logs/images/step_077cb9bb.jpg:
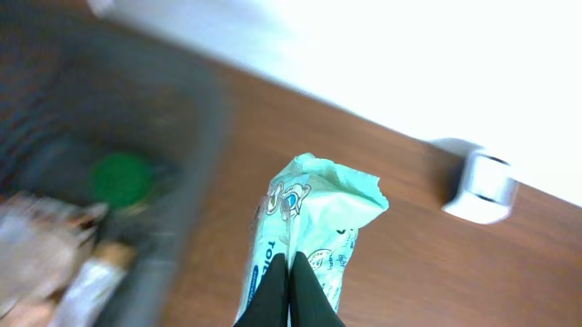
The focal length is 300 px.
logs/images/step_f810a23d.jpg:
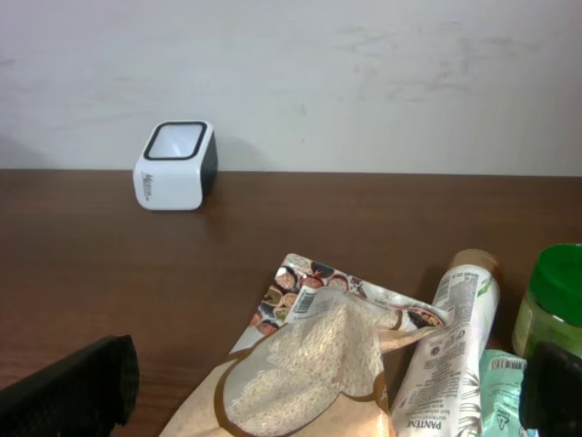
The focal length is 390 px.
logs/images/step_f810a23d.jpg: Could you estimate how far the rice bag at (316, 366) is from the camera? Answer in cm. That's 26.7 centimetres.
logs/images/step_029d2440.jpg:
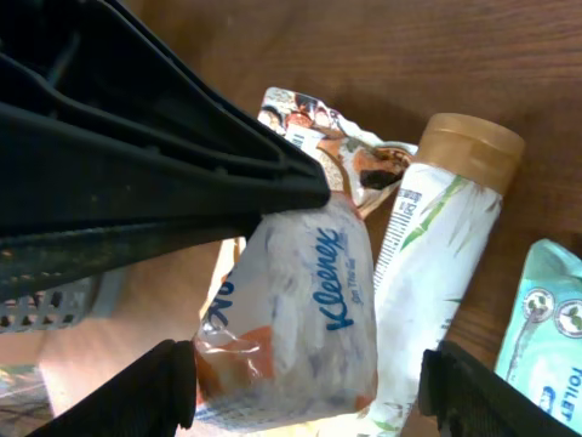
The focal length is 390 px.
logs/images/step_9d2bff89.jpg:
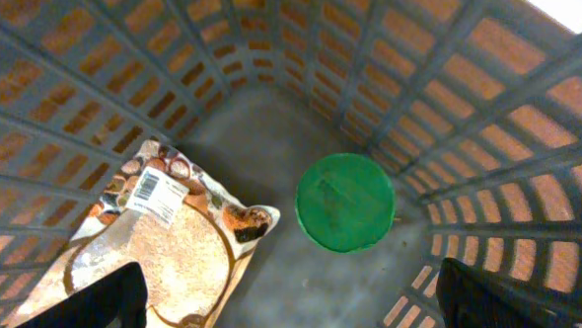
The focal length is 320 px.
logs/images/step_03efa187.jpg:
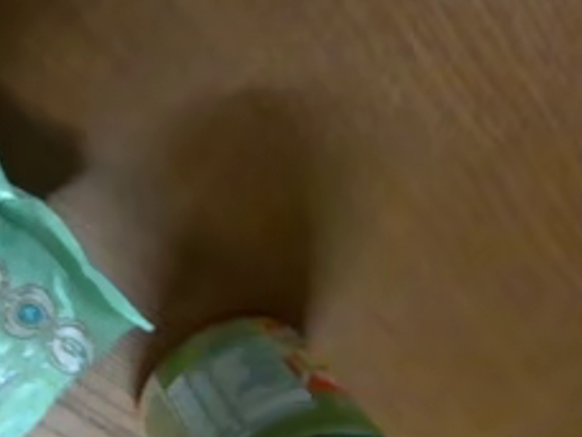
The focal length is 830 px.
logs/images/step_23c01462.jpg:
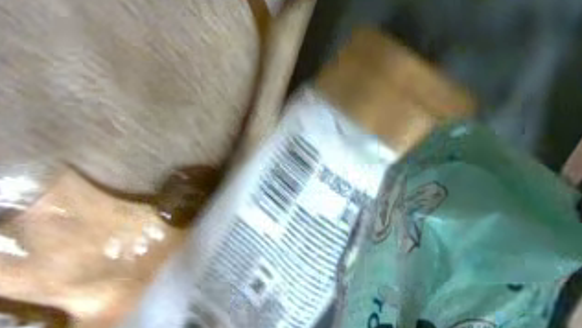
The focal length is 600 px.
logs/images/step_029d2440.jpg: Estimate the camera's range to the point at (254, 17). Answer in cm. 44.8 centimetres or so.
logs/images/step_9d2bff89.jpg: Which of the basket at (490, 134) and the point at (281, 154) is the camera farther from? The point at (281, 154) lies farther out.
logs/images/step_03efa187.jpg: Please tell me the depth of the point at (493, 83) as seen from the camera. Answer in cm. It's 29.7 centimetres away.
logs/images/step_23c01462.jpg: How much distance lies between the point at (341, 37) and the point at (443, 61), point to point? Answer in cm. About 3.7 centimetres apart.
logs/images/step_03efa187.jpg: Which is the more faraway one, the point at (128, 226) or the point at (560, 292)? the point at (560, 292)
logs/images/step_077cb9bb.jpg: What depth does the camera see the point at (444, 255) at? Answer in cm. That's 56.8 centimetres.
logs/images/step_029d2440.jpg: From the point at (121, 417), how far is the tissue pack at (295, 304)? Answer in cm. Estimated: 3.9 centimetres.
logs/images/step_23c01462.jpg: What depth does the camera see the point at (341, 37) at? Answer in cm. Approximately 20.8 centimetres.
